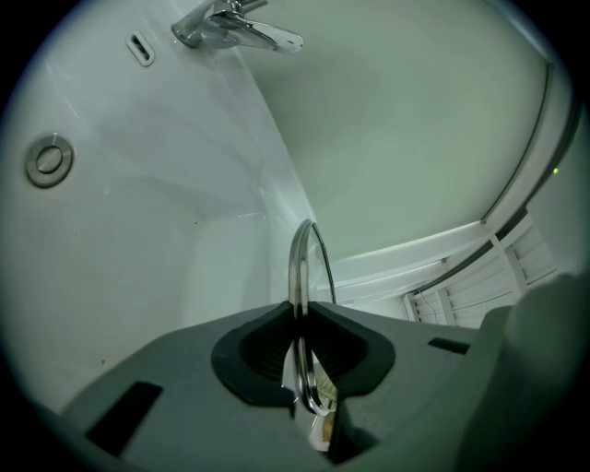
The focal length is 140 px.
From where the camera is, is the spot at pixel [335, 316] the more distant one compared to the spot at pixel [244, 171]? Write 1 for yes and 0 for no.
0

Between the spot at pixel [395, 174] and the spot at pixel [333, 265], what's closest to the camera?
the spot at pixel [395, 174]

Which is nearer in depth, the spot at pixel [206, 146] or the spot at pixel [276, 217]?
the spot at pixel [206, 146]

